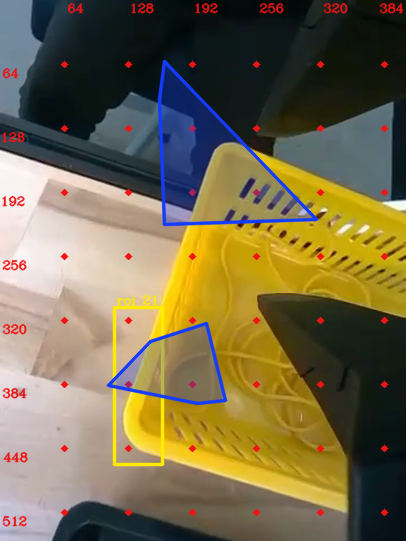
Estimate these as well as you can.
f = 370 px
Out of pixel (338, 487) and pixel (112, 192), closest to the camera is pixel (338, 487).
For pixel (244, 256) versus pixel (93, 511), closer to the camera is pixel (93, 511).
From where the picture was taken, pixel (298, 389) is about 17.8 centimeters away.
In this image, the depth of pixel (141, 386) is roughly 11.1 centimeters.
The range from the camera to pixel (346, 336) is 6.9 centimeters.
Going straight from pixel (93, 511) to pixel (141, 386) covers 6.4 centimeters.
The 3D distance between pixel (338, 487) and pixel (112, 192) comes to 15.8 centimeters.
